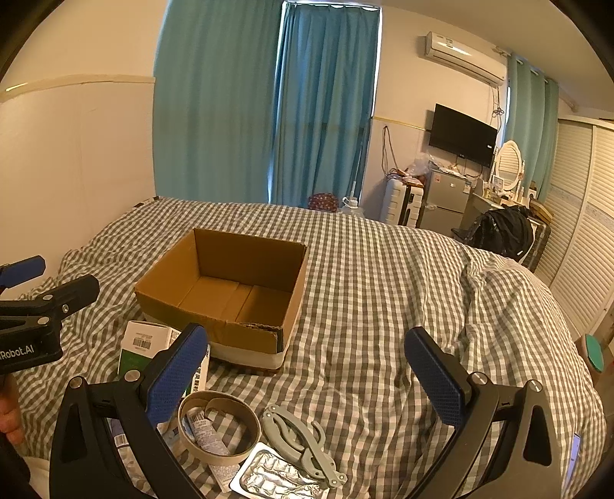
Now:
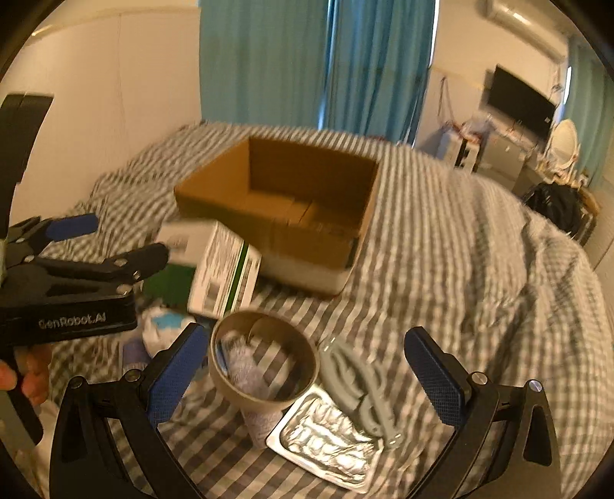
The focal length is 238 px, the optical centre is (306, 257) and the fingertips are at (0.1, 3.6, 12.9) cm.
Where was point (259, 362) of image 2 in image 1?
[217, 429]
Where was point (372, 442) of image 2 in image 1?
[317, 483]
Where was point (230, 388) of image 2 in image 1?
[197, 449]
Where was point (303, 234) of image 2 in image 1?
[239, 330]
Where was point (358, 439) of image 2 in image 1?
[304, 482]
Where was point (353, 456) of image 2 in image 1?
[302, 495]
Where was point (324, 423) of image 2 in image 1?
[273, 471]
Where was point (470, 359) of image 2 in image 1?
[405, 408]
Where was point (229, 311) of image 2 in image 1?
[190, 390]
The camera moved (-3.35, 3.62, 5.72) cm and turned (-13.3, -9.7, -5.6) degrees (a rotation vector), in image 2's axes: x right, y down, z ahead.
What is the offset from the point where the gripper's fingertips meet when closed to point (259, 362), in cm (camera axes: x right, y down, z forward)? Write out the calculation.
In image 1: (217, 429)
Lens distortion: too large to triangulate
Estimated depth ≈ 18.6 cm
Right of the camera ≈ -4.0 cm
Down from the camera ≈ 8.9 cm
From the fingertips = (right, down, depth) - fingertips = (-4.0, 8.9, 18.6) - (0.1, 3.6, 12.9) = (-4.1, 5.3, 5.7) cm
Between the fingers? no
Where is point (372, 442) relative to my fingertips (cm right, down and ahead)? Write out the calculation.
In image 1: (317, 483)
Lens distortion: too large to triangulate
Estimated depth ≈ 15.0 cm
Right of the camera ≈ 5.6 cm
Down from the camera ≈ 15.7 cm
From the fingertips = (right, down, depth) - fingertips = (5.6, 15.7, 15.0) - (0.1, 3.6, 12.9) = (5.5, 12.1, 2.1) cm
Between the fingers? no
